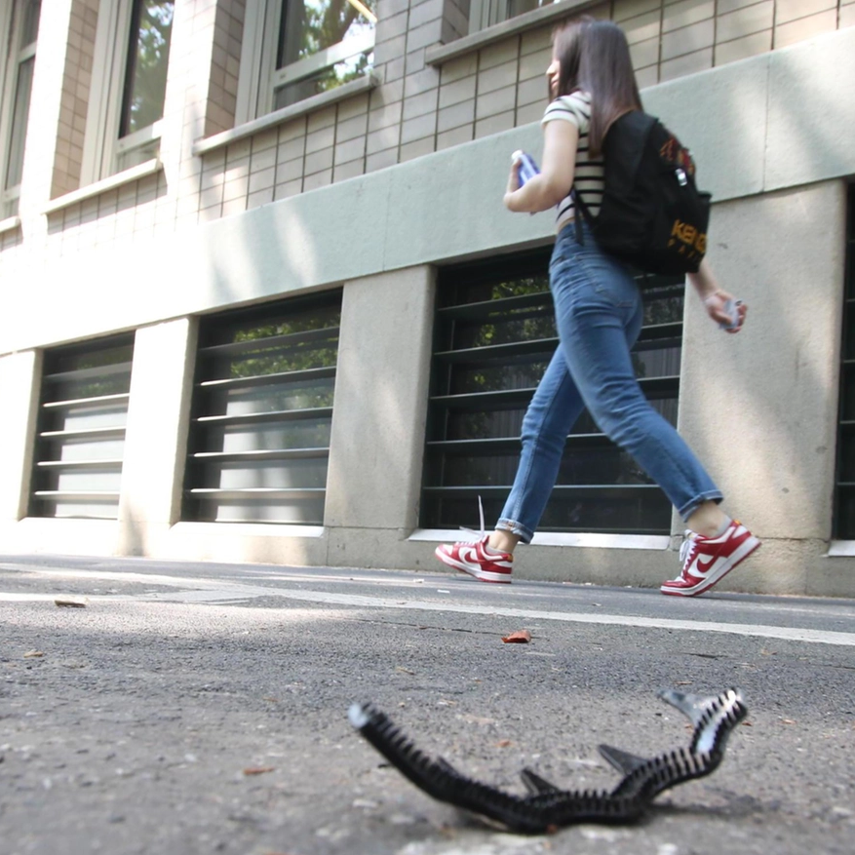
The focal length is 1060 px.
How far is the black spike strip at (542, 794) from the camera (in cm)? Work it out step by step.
Endpoints: (351, 725), (748, 709)
True span: about 29.1 cm
Apparent span = sqrt((748 - 351)^2 + (725 - 709)^2) = 397 px
Distance = focal length * true span / apparent span = 1060 * 29.1 / 397 = 77.7 cm
